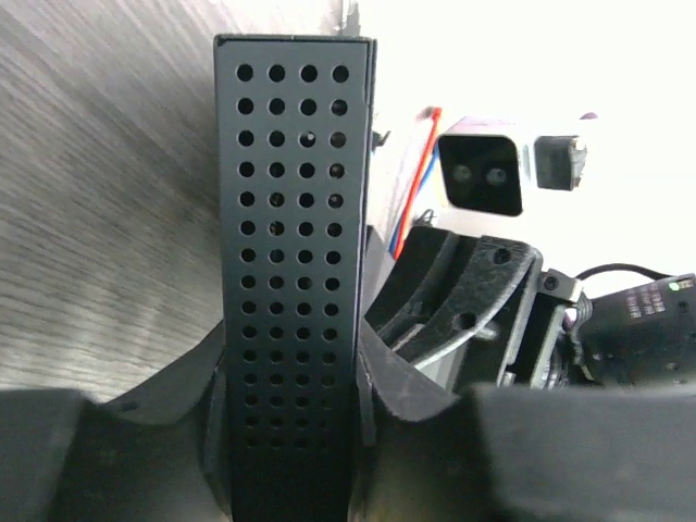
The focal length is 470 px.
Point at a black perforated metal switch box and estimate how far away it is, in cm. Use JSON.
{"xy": [293, 81], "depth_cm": 7.7}
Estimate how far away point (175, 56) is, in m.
0.16
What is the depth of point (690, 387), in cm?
20.4
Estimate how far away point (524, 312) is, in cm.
18.9
